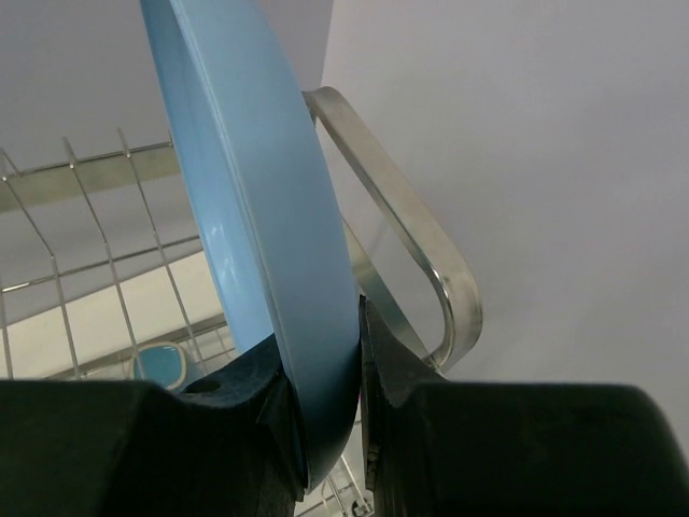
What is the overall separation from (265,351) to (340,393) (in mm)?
21

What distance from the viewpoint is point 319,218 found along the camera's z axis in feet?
0.303

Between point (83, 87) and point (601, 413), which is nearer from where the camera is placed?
point (601, 413)

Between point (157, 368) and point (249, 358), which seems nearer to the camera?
point (249, 358)

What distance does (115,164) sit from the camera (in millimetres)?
267

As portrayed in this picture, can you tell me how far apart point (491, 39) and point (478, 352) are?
331mm

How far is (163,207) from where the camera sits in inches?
21.75

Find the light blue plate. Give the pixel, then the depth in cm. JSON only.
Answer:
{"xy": [253, 215], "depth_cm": 8.2}

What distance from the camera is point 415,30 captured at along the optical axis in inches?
15.04

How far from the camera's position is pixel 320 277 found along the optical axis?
9.3 cm

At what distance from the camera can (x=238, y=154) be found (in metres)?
0.081

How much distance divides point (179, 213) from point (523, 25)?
46.9cm

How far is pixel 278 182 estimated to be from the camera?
0.282ft

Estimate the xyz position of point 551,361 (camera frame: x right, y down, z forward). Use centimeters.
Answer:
(19.2, 10.1, 40.6)

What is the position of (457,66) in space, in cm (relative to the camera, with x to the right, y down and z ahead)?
(8.9, -16.3, 36.1)

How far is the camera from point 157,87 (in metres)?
0.420

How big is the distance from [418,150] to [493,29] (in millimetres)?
143

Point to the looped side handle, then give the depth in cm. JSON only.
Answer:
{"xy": [409, 226], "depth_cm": 22.0}
